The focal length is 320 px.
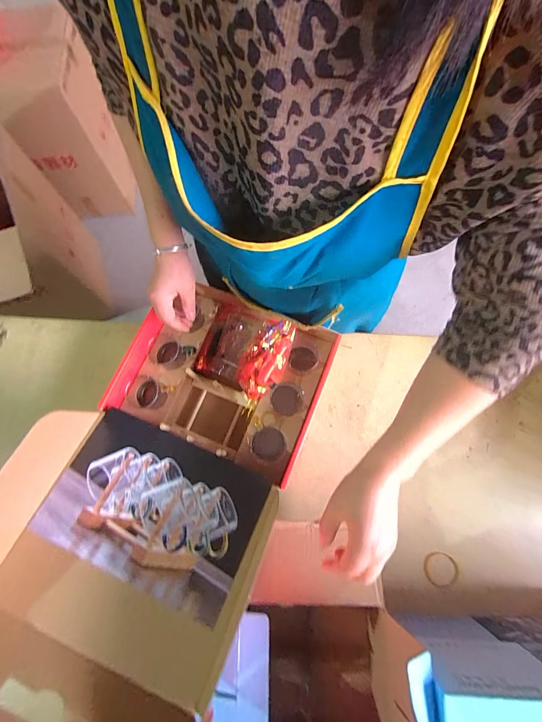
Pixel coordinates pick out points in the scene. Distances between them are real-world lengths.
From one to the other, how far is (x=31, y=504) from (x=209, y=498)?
0.819 ft

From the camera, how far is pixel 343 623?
543 mm

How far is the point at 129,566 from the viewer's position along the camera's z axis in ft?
1.462

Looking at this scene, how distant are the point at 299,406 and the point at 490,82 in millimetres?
478

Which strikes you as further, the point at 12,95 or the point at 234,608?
the point at 12,95

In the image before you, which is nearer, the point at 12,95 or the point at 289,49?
the point at 289,49

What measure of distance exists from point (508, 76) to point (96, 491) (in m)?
0.604

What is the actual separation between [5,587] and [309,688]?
451 mm

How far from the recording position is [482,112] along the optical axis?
16.6cm

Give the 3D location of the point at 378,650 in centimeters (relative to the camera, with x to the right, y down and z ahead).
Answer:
(16.2, 43.6, 48.2)

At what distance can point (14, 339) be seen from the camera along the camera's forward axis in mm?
706

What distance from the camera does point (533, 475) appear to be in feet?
1.948

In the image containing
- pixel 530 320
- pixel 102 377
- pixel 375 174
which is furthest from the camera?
pixel 102 377

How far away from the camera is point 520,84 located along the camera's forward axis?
0.488 ft

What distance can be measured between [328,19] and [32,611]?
63.9 cm

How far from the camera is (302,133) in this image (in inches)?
7.60

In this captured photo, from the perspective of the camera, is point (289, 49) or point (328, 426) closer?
point (289, 49)

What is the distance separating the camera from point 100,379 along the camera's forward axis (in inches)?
26.93

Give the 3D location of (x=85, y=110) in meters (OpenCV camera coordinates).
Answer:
(-0.725, -0.982, 1.252)

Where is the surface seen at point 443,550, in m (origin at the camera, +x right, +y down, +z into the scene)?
(0.302, 0.332, 0.559)

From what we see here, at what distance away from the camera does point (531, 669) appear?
388 mm

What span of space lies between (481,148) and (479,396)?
218mm

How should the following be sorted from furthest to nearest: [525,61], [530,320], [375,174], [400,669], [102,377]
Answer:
[102,377] → [400,669] → [530,320] → [375,174] → [525,61]
